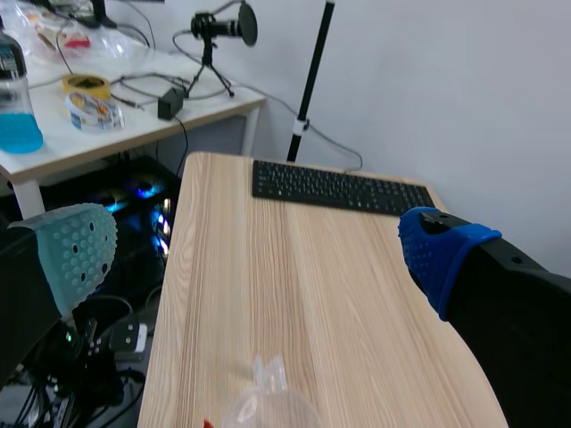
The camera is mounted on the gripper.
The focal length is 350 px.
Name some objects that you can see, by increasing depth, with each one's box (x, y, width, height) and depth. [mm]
- clear plastic container: [222, 357, 101, 71]; 388 mm
- blue liquid bottle: [0, 17, 43, 136]; 604 mm
- black keyboard: [252, 160, 182, 56]; 710 mm
- yellow tape roll: [62, 74, 49, 27]; 785 mm
- black microphone: [191, 3, 67, 43]; 789 mm
- small black box: [158, 88, 27, 32]; 798 mm
- black pole: [287, 1, 48, 161]; 823 mm
- clear plastic bag: [0, 1, 147, 62]; 932 mm

